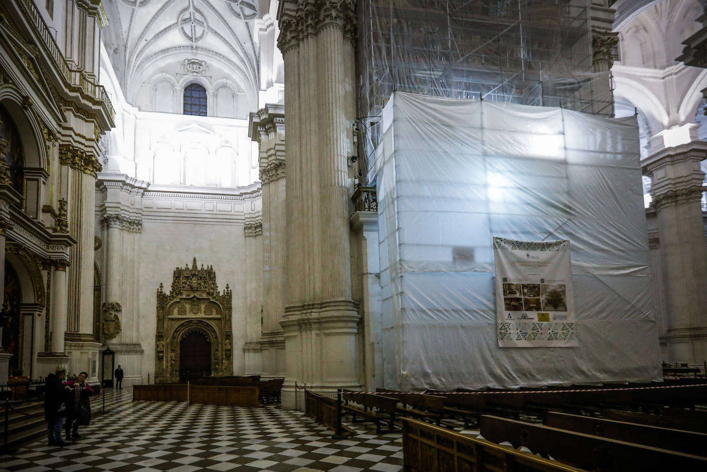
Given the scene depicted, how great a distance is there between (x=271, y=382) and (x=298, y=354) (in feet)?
11.9

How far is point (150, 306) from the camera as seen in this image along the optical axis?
28.6 m

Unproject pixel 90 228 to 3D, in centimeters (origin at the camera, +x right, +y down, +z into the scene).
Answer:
(-921, -26, 1998)

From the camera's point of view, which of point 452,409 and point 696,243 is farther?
point 696,243

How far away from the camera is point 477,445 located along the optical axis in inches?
173

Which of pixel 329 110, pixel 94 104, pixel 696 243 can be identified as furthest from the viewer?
pixel 696 243

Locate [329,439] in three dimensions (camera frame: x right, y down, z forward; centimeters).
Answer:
(-37, 313, 878)

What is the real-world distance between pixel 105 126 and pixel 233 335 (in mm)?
12736

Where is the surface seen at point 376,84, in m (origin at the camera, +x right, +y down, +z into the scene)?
(0.60, -3.94, 14.80)

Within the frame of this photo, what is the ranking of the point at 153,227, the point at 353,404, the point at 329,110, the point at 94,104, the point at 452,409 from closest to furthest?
1. the point at 452,409
2. the point at 353,404
3. the point at 329,110
4. the point at 94,104
5. the point at 153,227

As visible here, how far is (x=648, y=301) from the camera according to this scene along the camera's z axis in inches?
519

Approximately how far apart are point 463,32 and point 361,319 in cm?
786

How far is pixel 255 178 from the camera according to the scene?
31344 mm

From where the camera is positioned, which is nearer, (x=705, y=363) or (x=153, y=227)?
(x=705, y=363)

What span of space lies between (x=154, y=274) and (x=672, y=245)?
80.4ft

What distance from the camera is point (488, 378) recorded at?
38.4ft

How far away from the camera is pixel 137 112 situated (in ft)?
99.7

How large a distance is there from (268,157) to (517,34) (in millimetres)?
10639

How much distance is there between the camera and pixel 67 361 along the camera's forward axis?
17062mm

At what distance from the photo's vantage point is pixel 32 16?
49.5 ft

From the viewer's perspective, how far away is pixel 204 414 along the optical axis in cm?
1335

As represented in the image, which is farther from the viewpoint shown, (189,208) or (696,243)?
(189,208)

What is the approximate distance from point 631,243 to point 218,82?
1009 inches
